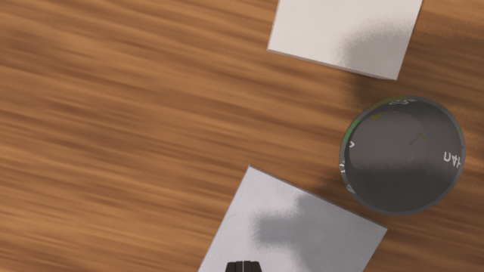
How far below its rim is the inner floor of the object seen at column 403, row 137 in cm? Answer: 1.7
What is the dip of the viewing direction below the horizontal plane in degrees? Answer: 79
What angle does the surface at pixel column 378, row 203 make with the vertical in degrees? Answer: 18
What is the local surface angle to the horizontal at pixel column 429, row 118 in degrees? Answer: 63
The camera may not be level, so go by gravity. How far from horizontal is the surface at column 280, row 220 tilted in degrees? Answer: 0
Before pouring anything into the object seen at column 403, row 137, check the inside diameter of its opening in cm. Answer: 5.4
